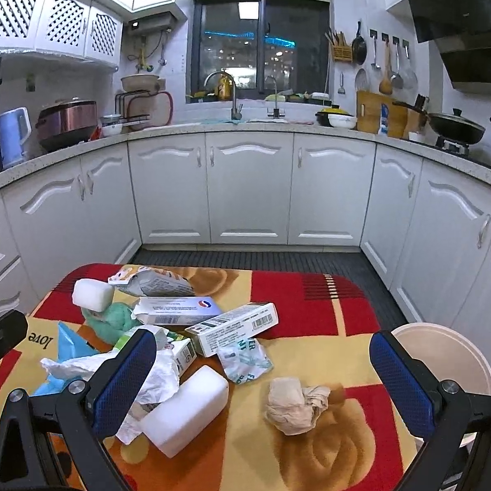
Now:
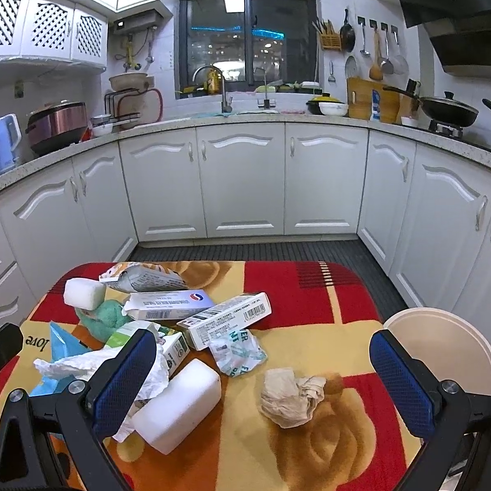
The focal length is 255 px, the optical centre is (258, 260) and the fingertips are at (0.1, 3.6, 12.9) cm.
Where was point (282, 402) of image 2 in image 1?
[287, 409]
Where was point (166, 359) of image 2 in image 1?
[176, 364]
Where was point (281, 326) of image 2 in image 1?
[287, 336]
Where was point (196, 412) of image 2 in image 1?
[203, 417]
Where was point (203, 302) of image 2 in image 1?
[211, 309]
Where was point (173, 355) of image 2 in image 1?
[181, 361]
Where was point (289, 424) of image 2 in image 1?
[293, 432]
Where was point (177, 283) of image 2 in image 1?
[185, 289]
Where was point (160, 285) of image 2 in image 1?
[169, 290]
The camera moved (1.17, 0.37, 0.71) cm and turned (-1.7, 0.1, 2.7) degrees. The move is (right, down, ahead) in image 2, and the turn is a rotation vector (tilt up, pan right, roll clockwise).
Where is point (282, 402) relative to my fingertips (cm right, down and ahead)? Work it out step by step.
Match in image 1: (287, 409)
Lens distortion: too large to triangulate
Estimated depth ≈ 19.8 cm
Right of the camera ≈ 2.0 cm
Down from the camera ≈ 12.4 cm
Offset = (right, down, depth) − fingertips = (2.0, 12.4, 19.8) − (0.1, 3.6, 12.9) = (1.9, 8.8, 6.9) cm
Is that point where the fingertips would close? no
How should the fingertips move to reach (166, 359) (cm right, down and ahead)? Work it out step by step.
Match in image 1: (176, 364)
Lens distortion: too large to triangulate
Estimated depth ≈ 24.0 cm
Right of the camera ≈ -9.6 cm
Down from the camera ≈ 10.4 cm
Offset = (right, down, depth) − fingertips = (-9.6, 10.4, 24.0) − (0.1, 3.6, 12.9) = (-9.7, 6.8, 11.1) cm
Is that point where the fingertips would close? no
